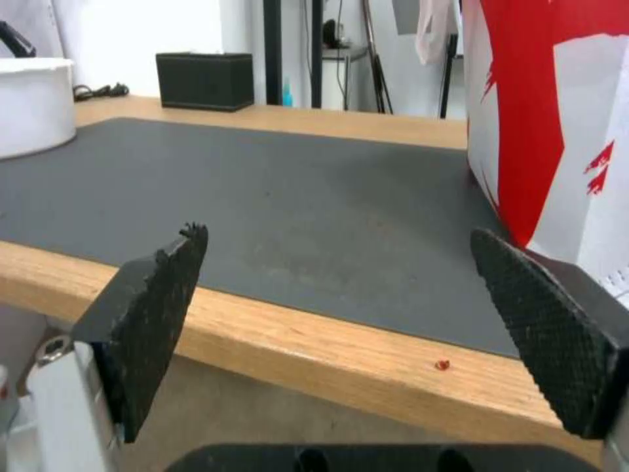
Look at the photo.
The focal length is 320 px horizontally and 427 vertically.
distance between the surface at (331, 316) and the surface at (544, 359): 15.0 cm.
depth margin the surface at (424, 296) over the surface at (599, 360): 17.2 cm.
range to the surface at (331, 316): 22.8 cm.
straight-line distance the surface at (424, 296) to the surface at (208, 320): 16.0 cm.
